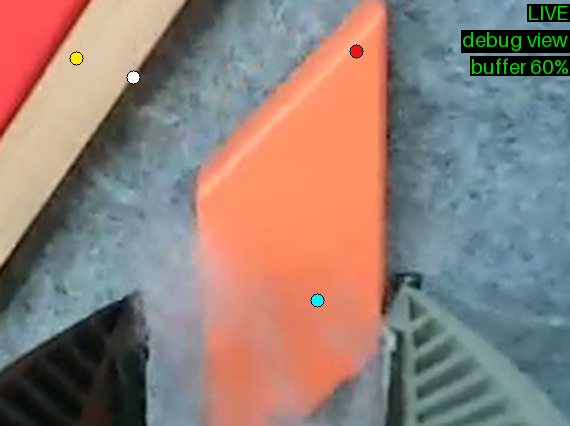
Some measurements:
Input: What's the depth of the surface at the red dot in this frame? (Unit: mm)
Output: 125
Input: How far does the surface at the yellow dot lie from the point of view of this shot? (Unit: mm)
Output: 123
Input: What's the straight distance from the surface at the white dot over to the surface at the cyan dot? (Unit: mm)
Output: 40
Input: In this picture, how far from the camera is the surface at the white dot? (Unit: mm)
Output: 134
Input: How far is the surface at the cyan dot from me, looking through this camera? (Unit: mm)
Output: 139
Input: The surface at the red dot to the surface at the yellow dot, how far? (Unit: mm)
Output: 35
